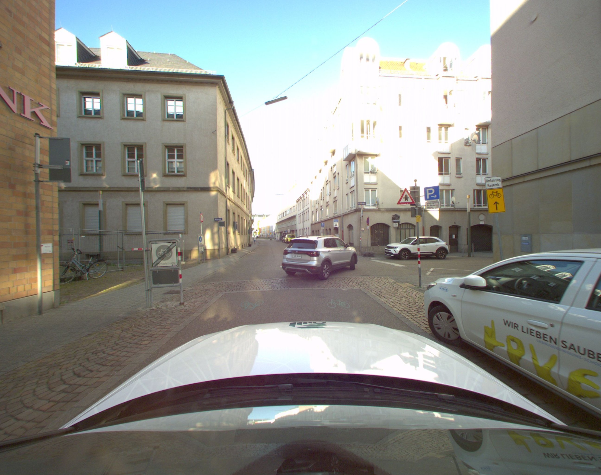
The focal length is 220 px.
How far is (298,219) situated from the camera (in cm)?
5303

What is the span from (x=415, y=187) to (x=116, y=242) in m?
23.0

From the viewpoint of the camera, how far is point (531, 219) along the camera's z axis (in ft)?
17.7

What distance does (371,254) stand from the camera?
16890mm

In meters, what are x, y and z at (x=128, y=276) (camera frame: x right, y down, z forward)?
(-7.39, 1.67, 9.44)

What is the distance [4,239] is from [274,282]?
6.02m

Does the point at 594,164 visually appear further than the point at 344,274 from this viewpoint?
No

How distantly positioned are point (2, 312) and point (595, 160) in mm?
11432

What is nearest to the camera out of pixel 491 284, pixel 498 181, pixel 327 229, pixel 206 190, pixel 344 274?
pixel 491 284

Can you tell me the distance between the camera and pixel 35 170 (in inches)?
190

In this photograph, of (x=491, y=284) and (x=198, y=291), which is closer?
(x=491, y=284)

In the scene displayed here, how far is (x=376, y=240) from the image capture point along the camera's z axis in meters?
22.3

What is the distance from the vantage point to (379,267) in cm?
1089

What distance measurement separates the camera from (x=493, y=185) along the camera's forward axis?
19.3ft

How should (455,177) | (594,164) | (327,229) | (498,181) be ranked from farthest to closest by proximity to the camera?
(327,229) → (455,177) → (498,181) → (594,164)

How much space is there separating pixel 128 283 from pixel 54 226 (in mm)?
3388

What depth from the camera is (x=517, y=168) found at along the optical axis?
5.69 m

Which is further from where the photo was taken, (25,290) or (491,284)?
(25,290)

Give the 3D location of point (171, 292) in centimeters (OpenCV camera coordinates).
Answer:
(-409, 171, 691)

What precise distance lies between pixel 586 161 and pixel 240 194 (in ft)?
89.0

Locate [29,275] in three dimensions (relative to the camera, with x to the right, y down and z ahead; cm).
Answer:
(-573, 81, 468)

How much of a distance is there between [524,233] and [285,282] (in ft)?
22.1

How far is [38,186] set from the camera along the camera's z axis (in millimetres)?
4769
